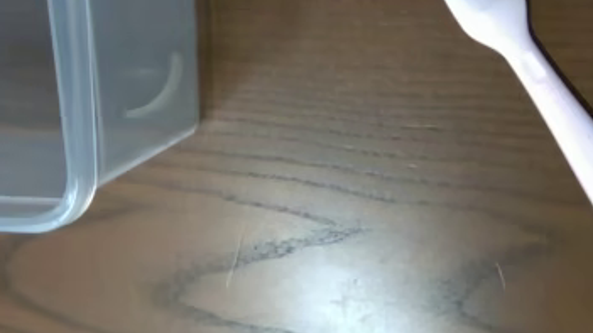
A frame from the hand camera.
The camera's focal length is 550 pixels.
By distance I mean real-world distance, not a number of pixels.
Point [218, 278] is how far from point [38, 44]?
roughly 13.4 cm
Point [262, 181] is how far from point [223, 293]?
roughly 6.2 cm
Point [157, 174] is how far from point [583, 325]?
roughly 20.7 cm
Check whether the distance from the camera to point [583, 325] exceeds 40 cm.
no
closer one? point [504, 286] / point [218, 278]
It looks like point [504, 286] is nearer.
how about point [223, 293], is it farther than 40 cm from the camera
no
